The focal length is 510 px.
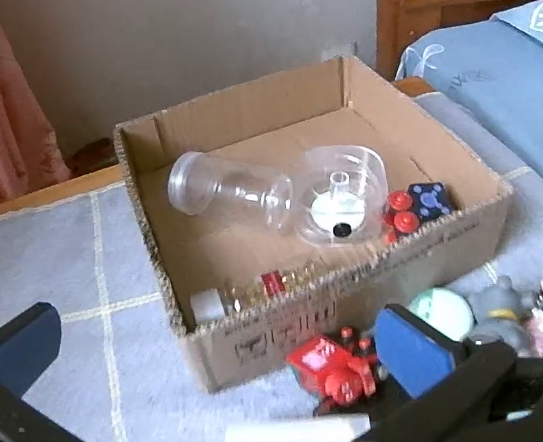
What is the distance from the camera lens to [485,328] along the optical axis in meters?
0.306

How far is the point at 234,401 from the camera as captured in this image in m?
0.327

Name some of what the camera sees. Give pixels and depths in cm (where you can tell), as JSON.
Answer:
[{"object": "clear lidded container", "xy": [335, 202]}, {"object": "open cardboard box", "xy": [360, 318], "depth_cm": 34.6}, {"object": "small white-capped bottle", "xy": [244, 297]}, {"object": "clear cup", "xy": [226, 193]}]

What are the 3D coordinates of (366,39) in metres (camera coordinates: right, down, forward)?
(0.223, -0.407, 1.088)

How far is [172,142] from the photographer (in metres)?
0.480

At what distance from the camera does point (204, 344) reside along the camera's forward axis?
0.287 m

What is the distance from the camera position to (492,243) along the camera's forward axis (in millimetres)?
366

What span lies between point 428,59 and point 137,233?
63.2 centimetres

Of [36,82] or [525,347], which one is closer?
[525,347]

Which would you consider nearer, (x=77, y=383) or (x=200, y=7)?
(x=77, y=383)

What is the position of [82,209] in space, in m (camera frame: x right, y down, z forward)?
(-0.184, -0.010, 0.471)

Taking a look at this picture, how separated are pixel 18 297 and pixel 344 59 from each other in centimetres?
39.2

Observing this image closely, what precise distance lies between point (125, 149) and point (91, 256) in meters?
0.101

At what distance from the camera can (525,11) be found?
82.5cm

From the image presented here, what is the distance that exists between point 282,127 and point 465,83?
406 mm

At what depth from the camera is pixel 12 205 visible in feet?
1.586

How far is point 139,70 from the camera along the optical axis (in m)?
0.963

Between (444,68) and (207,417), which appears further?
(444,68)
